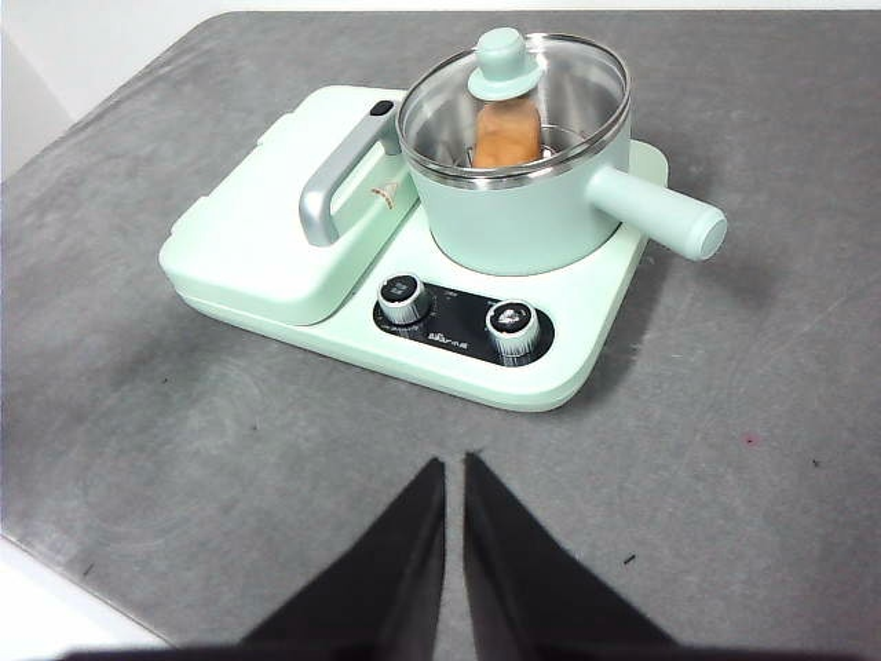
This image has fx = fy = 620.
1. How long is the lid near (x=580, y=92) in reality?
15.0 centimeters.
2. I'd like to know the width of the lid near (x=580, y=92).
9.6 centimeters.
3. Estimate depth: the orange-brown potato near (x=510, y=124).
41.1 centimeters.
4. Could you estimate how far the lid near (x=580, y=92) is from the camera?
43.4 centimeters.
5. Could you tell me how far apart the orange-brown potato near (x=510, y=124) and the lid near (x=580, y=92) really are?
6.3 centimeters.
